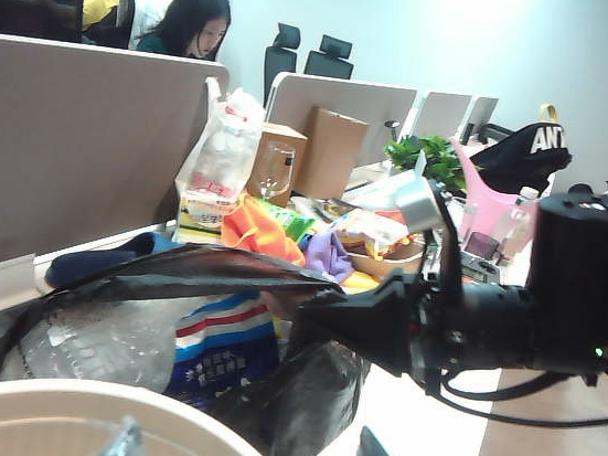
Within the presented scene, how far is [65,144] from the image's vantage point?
0.725 metres

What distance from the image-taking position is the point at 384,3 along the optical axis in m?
4.610

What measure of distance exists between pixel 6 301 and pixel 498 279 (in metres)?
1.057

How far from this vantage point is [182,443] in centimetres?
27.0

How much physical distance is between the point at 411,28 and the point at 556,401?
134.81 inches

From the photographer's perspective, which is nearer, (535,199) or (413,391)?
(413,391)

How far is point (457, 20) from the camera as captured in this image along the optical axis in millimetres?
4442

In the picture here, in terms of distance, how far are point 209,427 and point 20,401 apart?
96 millimetres

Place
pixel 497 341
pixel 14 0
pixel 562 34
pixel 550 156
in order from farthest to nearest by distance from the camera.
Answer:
pixel 562 34 → pixel 14 0 → pixel 550 156 → pixel 497 341

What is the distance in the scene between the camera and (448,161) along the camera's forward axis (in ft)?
5.067

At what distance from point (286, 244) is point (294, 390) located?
580mm

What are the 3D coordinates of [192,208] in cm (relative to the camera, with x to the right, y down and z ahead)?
(-20.5, -3.6, 91.8)

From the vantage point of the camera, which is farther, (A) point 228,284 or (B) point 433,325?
(A) point 228,284

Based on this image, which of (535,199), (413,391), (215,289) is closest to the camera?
(215,289)

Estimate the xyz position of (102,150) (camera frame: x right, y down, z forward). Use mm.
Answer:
(-318, -121, 791)

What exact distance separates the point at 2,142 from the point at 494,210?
3.903 ft

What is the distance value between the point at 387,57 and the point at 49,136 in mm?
4404

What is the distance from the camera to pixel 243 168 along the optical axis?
99.5 centimetres

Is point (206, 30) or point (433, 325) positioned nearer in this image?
point (433, 325)

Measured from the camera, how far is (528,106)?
14.328 feet

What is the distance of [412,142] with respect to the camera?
1.608m

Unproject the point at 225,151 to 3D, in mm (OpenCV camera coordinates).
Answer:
(-150, -146, 960)

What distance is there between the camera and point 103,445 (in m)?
0.273
